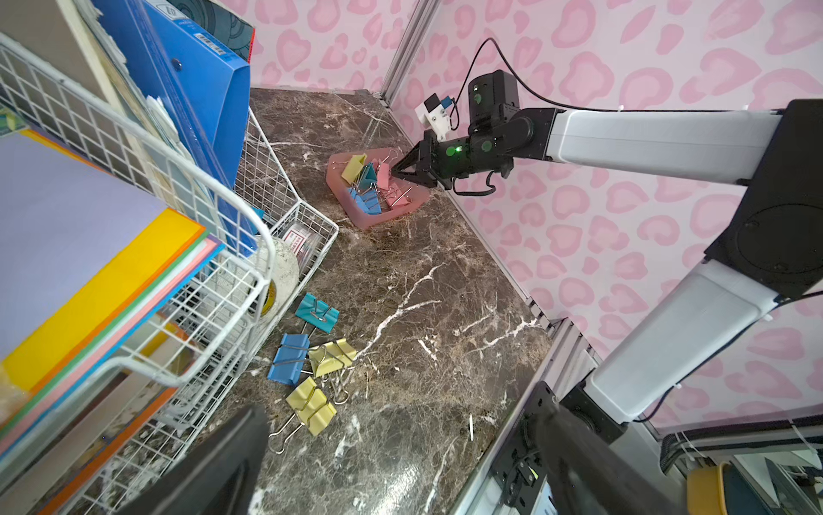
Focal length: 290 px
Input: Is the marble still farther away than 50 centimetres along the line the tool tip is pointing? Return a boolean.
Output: false
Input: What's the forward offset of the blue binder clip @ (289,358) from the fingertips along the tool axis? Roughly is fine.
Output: 18 centimetres
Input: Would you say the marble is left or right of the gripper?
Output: right
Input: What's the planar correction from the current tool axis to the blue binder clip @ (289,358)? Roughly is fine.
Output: left 13 centimetres and down 16 centimetres
